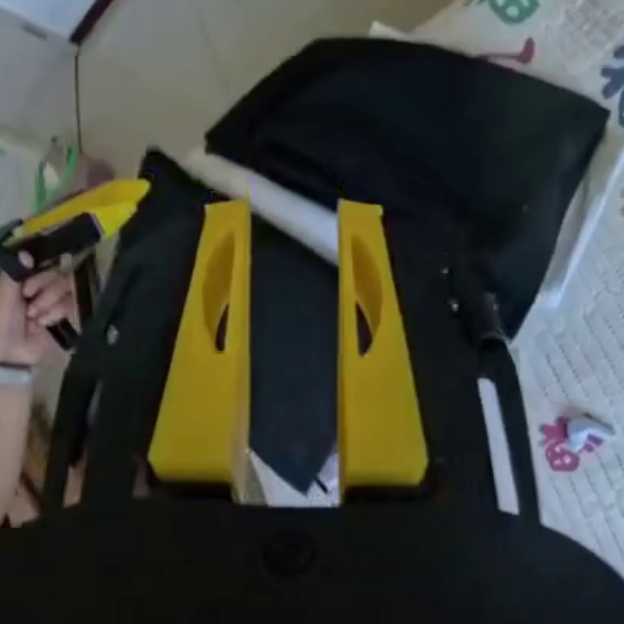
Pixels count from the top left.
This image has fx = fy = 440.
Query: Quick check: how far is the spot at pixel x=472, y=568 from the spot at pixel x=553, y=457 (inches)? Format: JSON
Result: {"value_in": 11.1}
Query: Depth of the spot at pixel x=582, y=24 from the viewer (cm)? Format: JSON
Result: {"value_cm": 26.8}
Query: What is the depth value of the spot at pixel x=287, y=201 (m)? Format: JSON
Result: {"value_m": 0.277}
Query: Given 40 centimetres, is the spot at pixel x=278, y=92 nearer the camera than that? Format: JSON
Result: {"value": true}
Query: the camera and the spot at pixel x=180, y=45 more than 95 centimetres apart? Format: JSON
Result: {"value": true}
